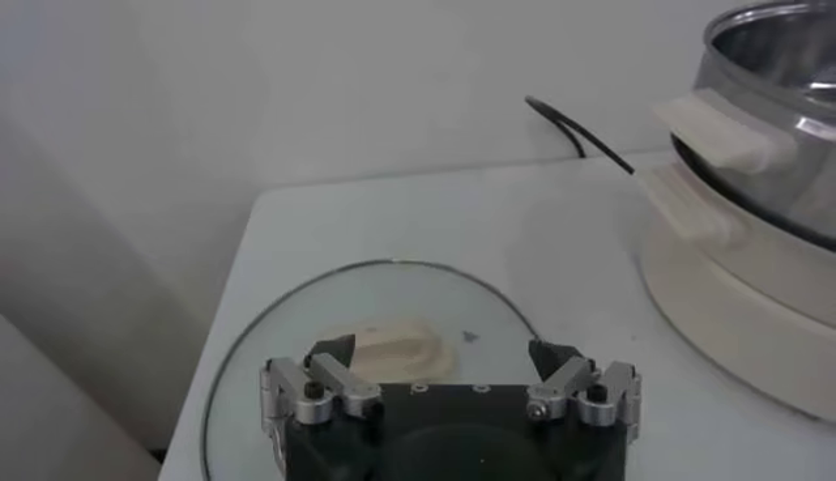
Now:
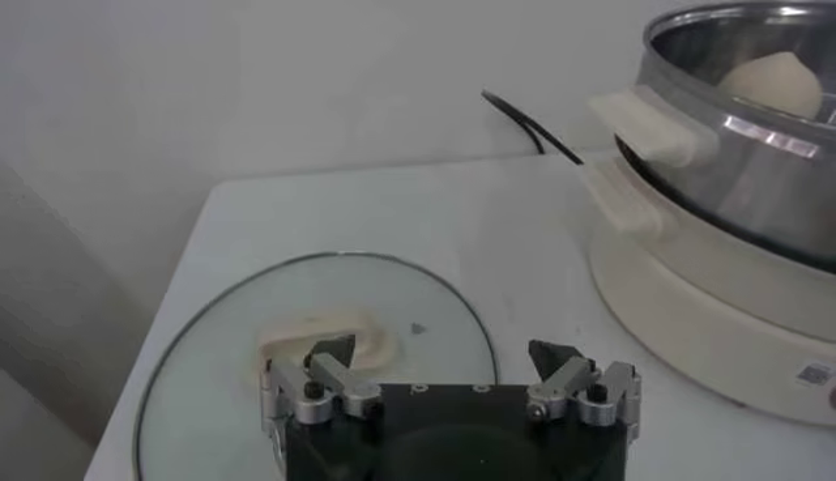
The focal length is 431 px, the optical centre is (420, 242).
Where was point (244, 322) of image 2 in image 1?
[299, 330]
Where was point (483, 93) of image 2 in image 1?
[527, 99]
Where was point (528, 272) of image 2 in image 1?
[578, 279]
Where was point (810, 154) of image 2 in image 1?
out of view
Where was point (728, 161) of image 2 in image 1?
[806, 165]
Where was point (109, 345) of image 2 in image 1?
[159, 350]
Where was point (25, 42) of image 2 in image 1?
[92, 65]
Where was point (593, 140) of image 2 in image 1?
[640, 144]
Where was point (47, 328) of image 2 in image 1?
[104, 333]
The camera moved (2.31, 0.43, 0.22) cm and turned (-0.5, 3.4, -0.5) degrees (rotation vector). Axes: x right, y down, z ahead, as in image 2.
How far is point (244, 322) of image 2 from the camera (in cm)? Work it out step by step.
Match in image 1: (299, 330)
Lens distortion: small
Without the rotation = (299, 330) rotated by (0.5, -3.4, 0.5) degrees = (270, 327)
Shift in x = 270 − 244 = 26 px
Pixels from centre = 270 − 420 = -150 px
Depth = (focal length × move right − pixels from centre × move ahead) / shift = (431 × 2.31 − (-150) × 0.22) / 26 = (995.61 − (-33)) / 26 = 1028.61 / 26 = 39.6 cm
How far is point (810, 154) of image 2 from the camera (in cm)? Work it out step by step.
Match in image 1: out of view, so can't triangulate
Depth by eye ≈ 22.1 cm
